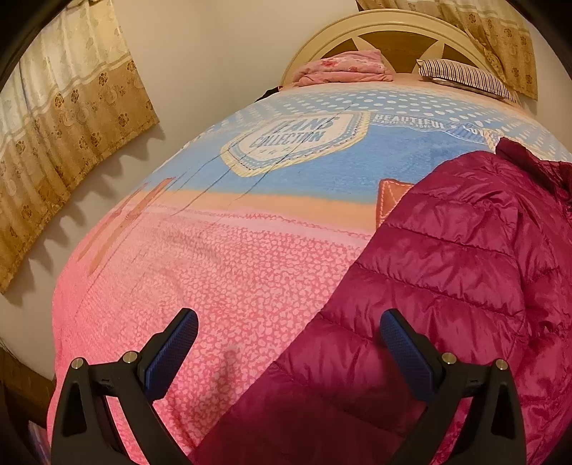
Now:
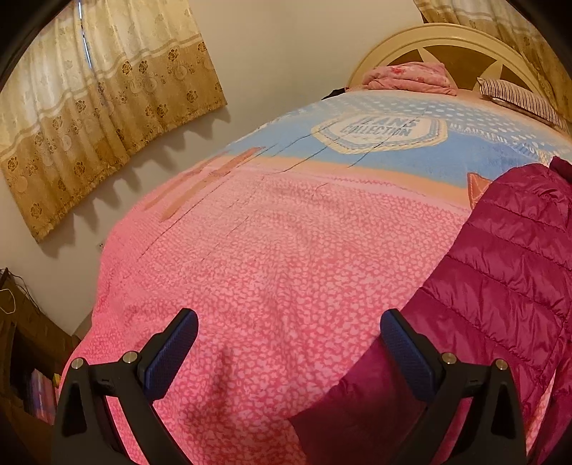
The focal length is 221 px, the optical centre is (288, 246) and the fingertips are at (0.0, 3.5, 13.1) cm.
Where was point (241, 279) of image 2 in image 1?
[137, 343]
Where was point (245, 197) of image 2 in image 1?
[146, 248]
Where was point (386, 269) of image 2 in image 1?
[249, 333]
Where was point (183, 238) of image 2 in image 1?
[102, 295]
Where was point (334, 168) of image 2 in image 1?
[227, 200]
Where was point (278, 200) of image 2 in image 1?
[170, 249]
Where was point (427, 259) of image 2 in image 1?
[299, 317]
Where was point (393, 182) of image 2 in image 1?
[280, 214]
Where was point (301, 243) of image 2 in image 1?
[180, 304]
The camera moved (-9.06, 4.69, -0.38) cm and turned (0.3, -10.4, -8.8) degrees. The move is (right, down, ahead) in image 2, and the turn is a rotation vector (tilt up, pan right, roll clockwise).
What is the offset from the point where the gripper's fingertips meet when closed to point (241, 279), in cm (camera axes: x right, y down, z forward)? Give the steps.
In image 1: (137, 343)
Lens distortion: too large to triangulate
Depth: about 19.9 cm
Right of the camera = (x - centre x) * depth / focal length = (241 - 288) * 19.9 / 221 = -4.2 cm
Down from the camera = (y - centre y) * depth / focal length = (279 - 246) * 19.9 / 221 = 3.0 cm
Offset = (right, down, depth) - fingertips = (-4.2, 3.0, 19.9) - (0.0, 3.5, 13.1) = (-4.2, -0.5, 6.8) cm
Between the fingers? no
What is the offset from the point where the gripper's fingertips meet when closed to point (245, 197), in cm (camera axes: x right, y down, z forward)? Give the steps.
In image 1: (146, 248)
Lens distortion: too large to triangulate
Depth: about 31.1 cm
Right of the camera: about -6.2 cm
Down from the camera: about -7.0 cm
Offset = (right, down, depth) - fingertips = (-6.2, -7.0, 31.1) - (0.0, 3.5, 13.1) = (-6.2, -10.5, 18.0) cm
Between the fingers? no
